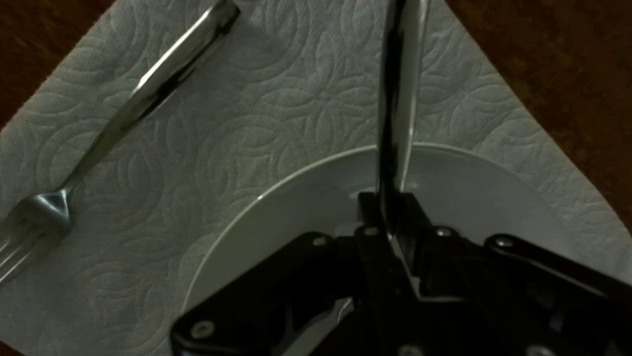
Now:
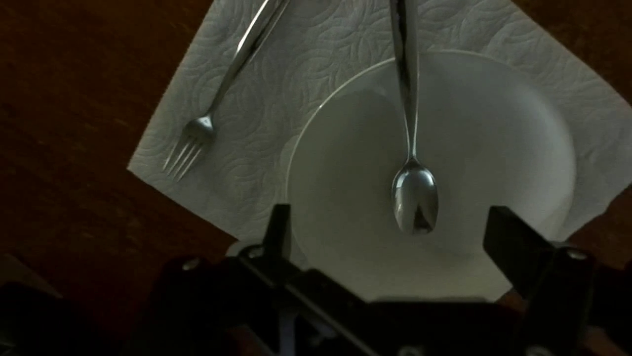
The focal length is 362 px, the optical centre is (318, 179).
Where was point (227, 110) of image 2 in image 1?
[99, 186]
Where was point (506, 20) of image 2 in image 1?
[507, 115]
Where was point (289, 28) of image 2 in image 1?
[217, 79]
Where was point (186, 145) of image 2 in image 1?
[15, 235]
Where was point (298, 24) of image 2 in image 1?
[232, 75]
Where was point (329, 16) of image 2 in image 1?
[280, 71]
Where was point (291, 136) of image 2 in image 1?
[200, 235]
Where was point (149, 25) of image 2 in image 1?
out of view
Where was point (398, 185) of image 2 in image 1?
hidden
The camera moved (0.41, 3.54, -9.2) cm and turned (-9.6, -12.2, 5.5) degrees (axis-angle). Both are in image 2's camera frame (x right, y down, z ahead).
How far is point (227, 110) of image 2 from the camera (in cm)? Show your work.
Same point in image 1: (99, 186)
Lens distortion: small
Without the rotation = (99, 186) rotated by (9.6, 12.2, -5.5) degrees = (191, 143)
Parallax in x = 191 - 227 = -36 px
Pixels from centre = 191 - 318 = -127 px
Depth = (focal length * move right - pixels from centre * move ahead) / parallax = (362 * 0.41 - (-127) * (-9.2)) / (-36) = (148.42 - 1168.4) / (-36) = -1019.98 / (-36) = 28.3 cm
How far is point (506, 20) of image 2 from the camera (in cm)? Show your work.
Same point in image 1: (507, 115)
Lens distortion: small
Without the rotation = (507, 115) rotated by (9.6, 12.2, -5.5) degrees = (622, 8)
Parallax in x = 622 - 506 = 116 px
Pixels from centre = 622 - 318 = 304 px
Depth = (focal length * move right - pixels from centre * move ahead) / parallax = (362 * 0.41 - 304 * (-9.2)) / 116 = (148.42 - (-2796.8)) / 116 = 2945.22 / 116 = 25.4 cm
